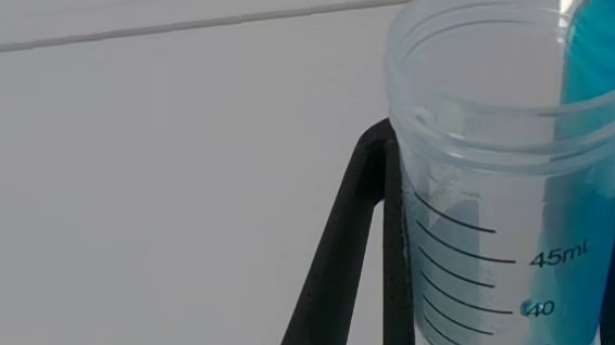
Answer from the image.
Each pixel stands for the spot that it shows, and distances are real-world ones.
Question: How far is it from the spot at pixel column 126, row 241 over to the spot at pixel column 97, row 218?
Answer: 0.022 metres

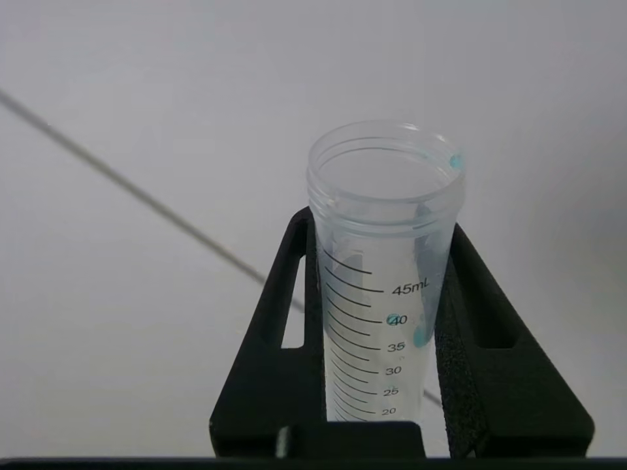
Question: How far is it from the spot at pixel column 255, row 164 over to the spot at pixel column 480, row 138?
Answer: 0.150 metres

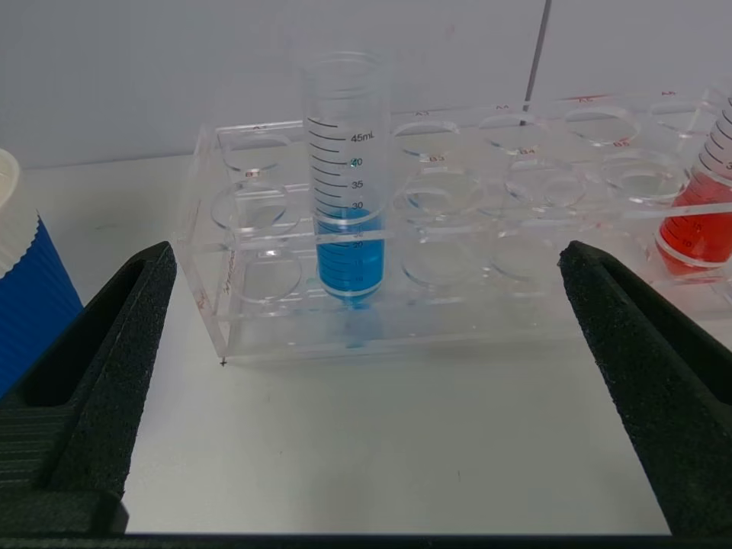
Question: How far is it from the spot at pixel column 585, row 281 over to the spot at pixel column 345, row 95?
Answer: 0.084 metres

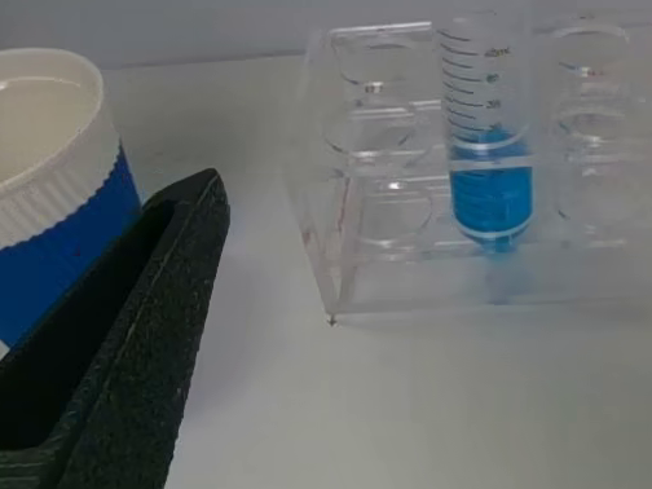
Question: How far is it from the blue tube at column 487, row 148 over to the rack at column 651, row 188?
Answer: 0.091 metres

